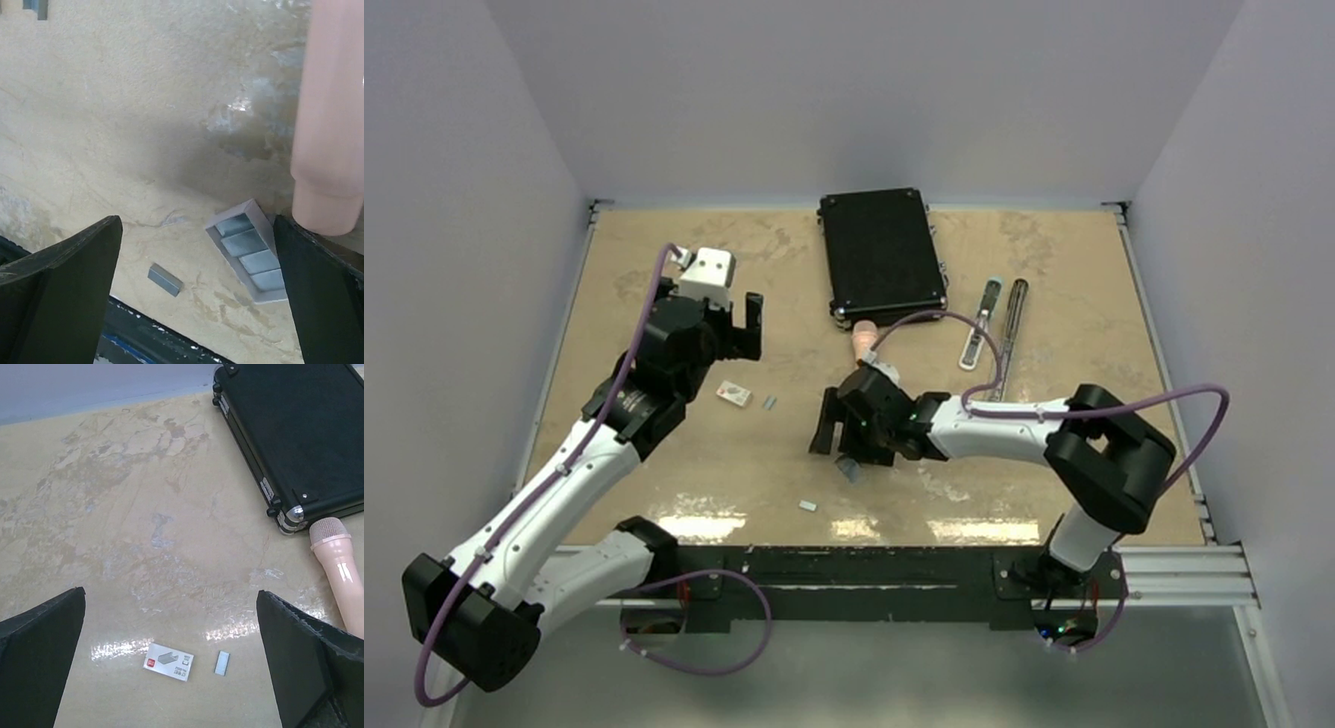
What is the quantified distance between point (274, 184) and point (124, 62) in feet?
0.327

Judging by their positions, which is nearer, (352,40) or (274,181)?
(352,40)

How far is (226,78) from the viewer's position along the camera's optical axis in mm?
132

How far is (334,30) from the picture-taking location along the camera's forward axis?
0.081 meters

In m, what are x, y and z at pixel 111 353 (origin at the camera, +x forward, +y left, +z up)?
(0.325, 0.077, -0.187)

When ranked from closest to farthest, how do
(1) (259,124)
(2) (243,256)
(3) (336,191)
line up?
(3) (336,191)
(1) (259,124)
(2) (243,256)

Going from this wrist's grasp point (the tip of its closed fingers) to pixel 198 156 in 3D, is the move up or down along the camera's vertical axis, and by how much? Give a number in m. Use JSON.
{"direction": "up", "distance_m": 0.034}

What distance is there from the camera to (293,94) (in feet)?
0.392

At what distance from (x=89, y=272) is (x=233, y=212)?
77 mm

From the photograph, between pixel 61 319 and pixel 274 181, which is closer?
pixel 61 319

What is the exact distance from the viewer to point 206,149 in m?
0.154

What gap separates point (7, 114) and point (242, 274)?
0.218m

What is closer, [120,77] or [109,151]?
[120,77]

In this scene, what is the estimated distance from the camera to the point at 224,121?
0.465 ft

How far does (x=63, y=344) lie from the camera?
3.49 inches

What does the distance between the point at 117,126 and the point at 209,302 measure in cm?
13.4

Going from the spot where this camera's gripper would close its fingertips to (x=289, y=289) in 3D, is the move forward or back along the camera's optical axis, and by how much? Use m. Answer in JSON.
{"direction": "back", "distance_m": 0.028}

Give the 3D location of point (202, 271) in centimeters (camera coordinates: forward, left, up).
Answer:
(19.7, -1.4, -5.9)

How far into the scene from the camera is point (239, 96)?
5.20 inches

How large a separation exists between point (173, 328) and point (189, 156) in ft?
0.541

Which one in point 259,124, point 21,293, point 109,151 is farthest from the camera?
point 109,151

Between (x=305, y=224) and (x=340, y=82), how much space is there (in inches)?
2.14

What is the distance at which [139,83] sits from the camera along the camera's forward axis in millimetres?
160

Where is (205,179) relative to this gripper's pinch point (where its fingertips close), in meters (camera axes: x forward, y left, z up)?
(0.014, -0.005, 0.022)

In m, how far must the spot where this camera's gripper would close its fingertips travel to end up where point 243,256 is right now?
0.034

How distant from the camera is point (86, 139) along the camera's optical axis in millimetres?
204

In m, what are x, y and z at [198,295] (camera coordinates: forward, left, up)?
(0.212, -0.012, -0.082)
